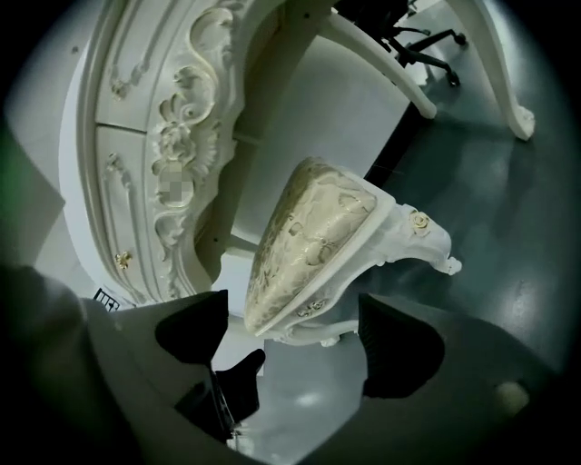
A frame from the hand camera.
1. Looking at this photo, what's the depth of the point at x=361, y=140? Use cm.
44.6 centimeters
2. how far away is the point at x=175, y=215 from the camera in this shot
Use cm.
12.5 centimeters
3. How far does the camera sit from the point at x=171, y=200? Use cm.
11.5 centimeters
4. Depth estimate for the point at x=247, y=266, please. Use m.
0.813 meters
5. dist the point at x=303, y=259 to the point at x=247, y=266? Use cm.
76.6 centimeters
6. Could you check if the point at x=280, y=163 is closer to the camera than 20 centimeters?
nope
